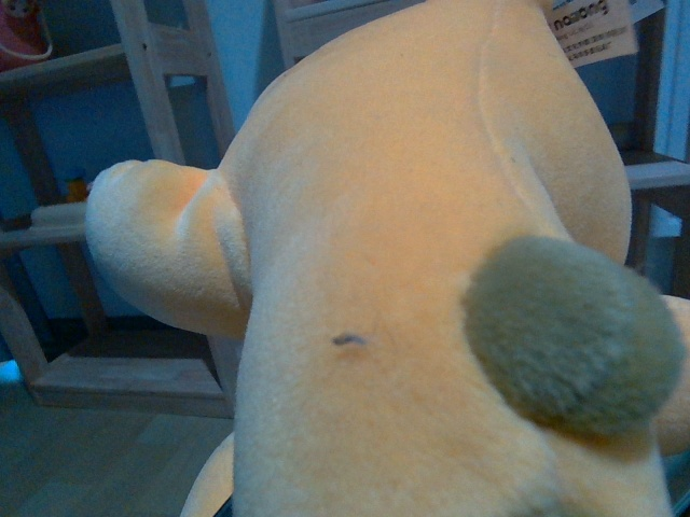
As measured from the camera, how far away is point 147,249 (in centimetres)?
10.3

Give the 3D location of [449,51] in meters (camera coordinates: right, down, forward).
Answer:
(0.023, -0.046, 0.093)

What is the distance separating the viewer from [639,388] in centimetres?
5.1

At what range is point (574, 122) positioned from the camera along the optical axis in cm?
10.1

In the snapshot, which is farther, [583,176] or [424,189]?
[583,176]

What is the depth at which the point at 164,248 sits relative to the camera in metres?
0.103

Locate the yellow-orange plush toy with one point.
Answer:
[410,260]

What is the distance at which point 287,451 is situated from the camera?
6.3 centimetres

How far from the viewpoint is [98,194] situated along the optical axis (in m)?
0.109

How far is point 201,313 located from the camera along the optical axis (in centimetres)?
10.6

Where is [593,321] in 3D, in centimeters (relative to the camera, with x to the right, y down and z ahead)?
(3.1, 0.7, 5.3)

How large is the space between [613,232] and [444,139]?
6.7 centimetres

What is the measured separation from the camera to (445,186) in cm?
6.6

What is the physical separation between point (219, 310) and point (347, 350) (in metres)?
0.053

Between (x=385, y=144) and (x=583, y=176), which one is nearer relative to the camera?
(x=385, y=144)

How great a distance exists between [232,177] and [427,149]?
5.2cm

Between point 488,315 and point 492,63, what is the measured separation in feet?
0.203
